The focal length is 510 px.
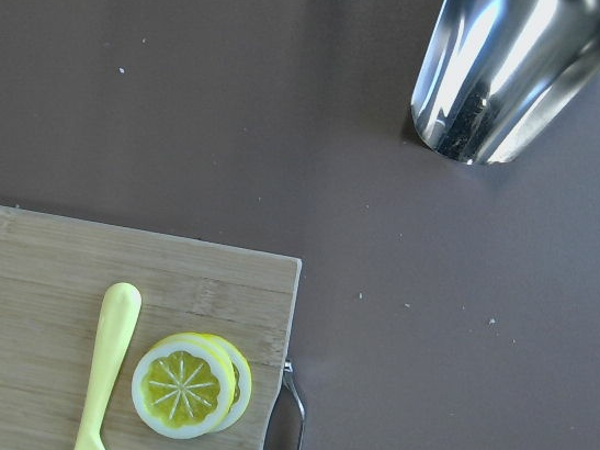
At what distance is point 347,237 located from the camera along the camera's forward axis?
313 millimetres

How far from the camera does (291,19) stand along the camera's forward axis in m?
0.311

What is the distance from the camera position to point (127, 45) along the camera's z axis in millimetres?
318

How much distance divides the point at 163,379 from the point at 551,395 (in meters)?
0.232

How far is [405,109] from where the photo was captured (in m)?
0.307

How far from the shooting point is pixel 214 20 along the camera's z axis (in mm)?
314

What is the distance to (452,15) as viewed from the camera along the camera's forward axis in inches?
10.79

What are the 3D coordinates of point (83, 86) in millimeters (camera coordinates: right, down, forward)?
(-137, -88, 321)

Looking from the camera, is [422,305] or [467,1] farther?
[422,305]

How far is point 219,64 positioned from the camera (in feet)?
1.032

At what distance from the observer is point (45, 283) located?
0.309 metres

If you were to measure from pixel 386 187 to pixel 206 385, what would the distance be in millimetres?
158

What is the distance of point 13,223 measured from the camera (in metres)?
0.310

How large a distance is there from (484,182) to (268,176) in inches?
5.16

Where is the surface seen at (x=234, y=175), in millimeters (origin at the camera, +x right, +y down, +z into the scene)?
(-41, -31, 316)

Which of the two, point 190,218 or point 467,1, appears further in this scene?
point 190,218

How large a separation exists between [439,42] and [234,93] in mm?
124

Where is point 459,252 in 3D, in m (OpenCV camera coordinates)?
(0.097, 0.017, 0.308)

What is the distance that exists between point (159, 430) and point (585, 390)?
254mm

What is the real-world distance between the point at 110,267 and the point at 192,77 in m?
0.127

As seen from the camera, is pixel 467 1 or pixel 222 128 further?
pixel 222 128
